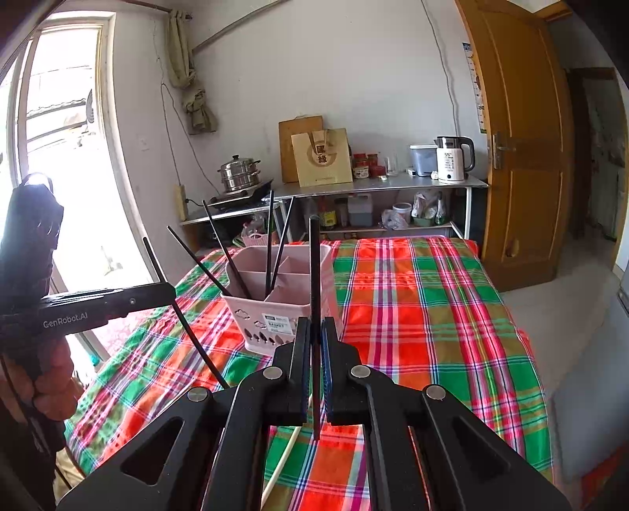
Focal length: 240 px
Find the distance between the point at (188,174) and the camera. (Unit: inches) Around 57.3 in
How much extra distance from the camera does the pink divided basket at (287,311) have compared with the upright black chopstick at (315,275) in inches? Around 6.7 in
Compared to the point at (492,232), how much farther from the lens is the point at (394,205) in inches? Around 17.2 in
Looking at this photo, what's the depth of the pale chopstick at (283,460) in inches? Around 7.8 in
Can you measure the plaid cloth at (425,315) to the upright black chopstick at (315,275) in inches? Around 12.4 in
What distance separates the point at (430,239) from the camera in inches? Around 22.9 in
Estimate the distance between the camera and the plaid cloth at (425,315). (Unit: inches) Around 14.1 in
